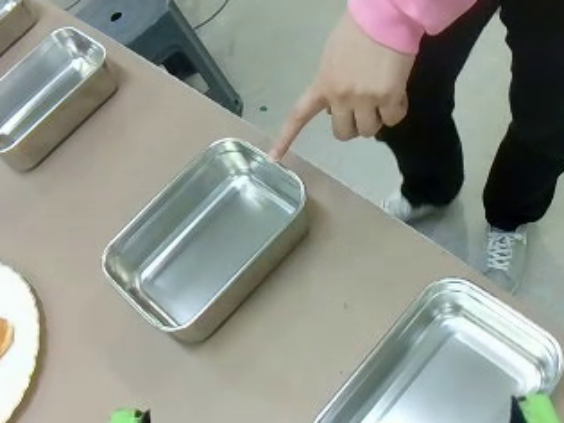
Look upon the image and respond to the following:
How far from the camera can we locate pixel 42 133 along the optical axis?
0.728 m

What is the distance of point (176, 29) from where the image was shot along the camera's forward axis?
64.84 inches

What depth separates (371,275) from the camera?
22.72 inches

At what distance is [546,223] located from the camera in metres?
1.520

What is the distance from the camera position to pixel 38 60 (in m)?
0.807

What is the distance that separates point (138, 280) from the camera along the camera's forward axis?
0.626 meters

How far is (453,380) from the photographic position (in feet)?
1.667

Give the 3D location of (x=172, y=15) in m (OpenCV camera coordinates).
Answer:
(-0.283, -0.509, 1.614)

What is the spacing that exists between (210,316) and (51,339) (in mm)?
194

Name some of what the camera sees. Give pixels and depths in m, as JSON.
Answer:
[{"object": "container", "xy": [208, 239], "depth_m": 0.640}]

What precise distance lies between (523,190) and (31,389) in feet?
3.565

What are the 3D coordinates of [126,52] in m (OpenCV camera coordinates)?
(-0.206, -0.211, 0.826)

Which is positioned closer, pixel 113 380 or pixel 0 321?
pixel 113 380

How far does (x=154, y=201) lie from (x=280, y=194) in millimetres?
122

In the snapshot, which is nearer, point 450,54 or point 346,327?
point 346,327

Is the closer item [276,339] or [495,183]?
[276,339]

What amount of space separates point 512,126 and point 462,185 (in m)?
0.443

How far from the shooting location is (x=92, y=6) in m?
1.721
